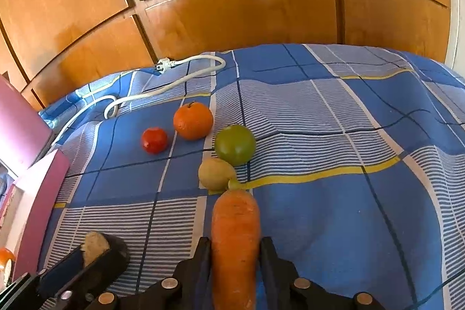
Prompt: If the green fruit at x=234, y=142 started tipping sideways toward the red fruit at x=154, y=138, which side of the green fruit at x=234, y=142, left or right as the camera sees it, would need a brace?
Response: Left

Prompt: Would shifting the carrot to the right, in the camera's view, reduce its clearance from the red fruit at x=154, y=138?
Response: No

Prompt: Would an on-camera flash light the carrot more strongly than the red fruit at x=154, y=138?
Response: Yes

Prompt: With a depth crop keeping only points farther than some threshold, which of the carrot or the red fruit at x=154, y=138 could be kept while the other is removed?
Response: The red fruit

